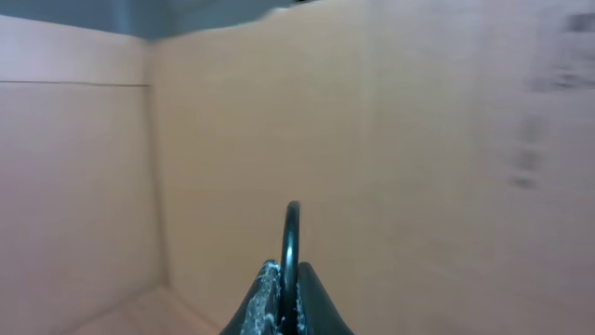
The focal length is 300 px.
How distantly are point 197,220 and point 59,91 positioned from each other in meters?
0.49

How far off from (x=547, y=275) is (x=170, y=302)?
97.1 cm

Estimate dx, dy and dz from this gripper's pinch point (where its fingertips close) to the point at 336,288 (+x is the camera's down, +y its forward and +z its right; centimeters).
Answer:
(17.7, 42.4, 7.1)

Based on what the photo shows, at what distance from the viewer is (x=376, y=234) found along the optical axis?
45.5cm

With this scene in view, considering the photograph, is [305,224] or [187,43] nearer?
[305,224]

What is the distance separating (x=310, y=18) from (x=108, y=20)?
2.687ft

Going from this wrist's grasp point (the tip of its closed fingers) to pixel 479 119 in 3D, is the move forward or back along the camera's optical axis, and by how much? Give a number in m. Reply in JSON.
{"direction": "forward", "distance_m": 0.254}

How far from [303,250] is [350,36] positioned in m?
0.37

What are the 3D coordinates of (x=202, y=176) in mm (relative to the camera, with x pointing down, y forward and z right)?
(26, 750, -231)

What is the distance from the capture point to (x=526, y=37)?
0.31 m

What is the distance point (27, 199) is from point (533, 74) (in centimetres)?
103.2

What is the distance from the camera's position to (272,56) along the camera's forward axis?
549 mm

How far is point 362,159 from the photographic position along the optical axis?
45.7 centimetres

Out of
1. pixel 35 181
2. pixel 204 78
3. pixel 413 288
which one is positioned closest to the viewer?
pixel 413 288

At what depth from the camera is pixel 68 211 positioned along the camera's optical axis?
32.10 inches

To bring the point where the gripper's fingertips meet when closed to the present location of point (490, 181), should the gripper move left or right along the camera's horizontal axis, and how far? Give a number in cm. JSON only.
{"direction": "right", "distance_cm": 22.8}

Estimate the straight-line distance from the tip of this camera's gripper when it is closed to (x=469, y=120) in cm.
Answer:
34.4

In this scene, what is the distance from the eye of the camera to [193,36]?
2.294ft

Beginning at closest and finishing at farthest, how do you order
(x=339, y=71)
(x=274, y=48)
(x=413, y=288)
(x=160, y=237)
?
(x=413, y=288) < (x=339, y=71) < (x=274, y=48) < (x=160, y=237)

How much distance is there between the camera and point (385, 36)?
1.351 feet

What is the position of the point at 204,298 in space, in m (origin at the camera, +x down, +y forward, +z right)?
(0.367, 0.832, -0.253)

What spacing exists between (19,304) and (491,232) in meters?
1.05

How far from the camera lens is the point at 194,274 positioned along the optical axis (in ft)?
2.78

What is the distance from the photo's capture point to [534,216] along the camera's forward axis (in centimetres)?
32.6

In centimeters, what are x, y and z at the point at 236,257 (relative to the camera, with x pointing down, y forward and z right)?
(21.2, 70.1, -13.6)

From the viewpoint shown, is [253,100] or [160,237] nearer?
[253,100]

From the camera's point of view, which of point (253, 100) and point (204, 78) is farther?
point (204, 78)
